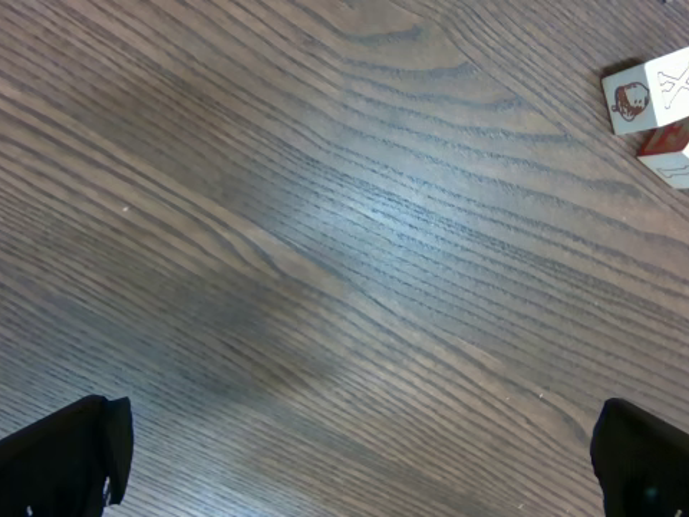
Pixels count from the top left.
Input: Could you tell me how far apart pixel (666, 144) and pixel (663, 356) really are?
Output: Around 12.2 cm.
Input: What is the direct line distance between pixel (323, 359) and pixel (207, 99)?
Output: Around 13.4 cm, point to point.
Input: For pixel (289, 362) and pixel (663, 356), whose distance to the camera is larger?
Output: Pixel (663, 356) is further.
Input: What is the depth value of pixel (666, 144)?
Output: That's 23.1 cm.
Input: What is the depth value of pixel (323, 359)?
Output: Pixel (323, 359) sits about 23.2 cm away.
